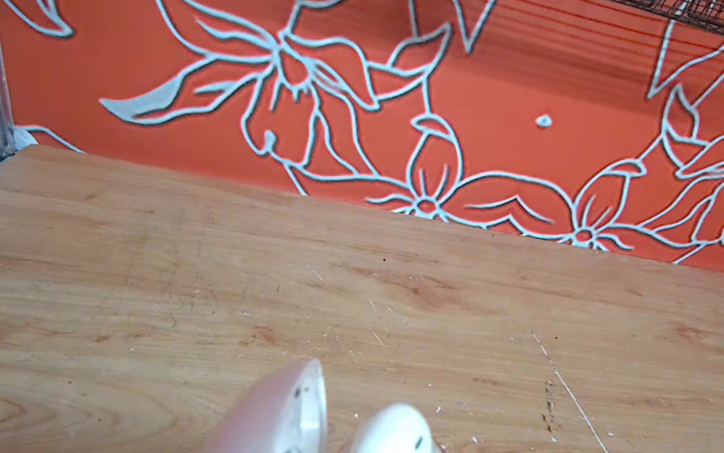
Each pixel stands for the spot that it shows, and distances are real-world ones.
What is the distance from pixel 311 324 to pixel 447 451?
0.149 metres

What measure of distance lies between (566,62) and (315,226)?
0.343 m

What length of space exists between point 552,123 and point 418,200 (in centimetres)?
18.9

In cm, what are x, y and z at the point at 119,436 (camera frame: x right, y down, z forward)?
(-14.6, 12.0, 29.5)

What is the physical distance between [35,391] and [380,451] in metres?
0.318

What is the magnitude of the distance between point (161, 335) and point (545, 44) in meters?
0.493

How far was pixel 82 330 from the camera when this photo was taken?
359 mm

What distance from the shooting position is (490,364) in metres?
0.411

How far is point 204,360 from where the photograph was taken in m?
0.357

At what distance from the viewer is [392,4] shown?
21.52 inches

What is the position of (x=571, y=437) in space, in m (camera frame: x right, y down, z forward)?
(0.163, 0.153, 0.357)

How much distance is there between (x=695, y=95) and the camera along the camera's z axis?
0.596 meters

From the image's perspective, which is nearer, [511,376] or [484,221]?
[511,376]

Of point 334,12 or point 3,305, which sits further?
point 334,12

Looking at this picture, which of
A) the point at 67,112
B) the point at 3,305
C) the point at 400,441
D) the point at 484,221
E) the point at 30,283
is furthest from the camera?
the point at 484,221

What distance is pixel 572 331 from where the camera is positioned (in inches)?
18.73

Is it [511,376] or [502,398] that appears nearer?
[502,398]

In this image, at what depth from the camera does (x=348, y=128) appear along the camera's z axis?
604 mm

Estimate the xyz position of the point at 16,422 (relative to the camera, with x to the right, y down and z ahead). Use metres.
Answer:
(-0.203, 0.109, 0.291)

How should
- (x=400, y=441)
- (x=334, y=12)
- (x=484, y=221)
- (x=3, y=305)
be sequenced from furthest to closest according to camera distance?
1. (x=484, y=221)
2. (x=334, y=12)
3. (x=3, y=305)
4. (x=400, y=441)

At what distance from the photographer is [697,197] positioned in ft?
2.156

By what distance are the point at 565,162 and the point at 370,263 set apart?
1.002 ft

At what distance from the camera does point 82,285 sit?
1.316ft
